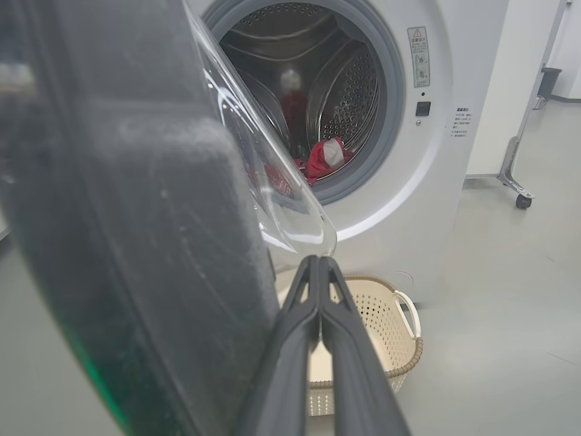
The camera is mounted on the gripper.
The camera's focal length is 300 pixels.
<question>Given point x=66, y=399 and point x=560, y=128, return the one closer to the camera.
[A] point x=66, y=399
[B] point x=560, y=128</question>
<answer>[A] point x=66, y=399</answer>
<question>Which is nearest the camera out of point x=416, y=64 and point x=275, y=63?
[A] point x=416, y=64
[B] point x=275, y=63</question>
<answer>[A] point x=416, y=64</answer>
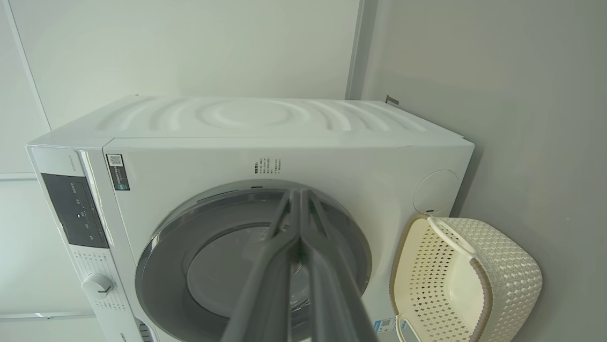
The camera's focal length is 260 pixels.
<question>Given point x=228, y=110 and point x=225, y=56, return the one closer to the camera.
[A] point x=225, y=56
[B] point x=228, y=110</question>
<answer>[B] point x=228, y=110</answer>
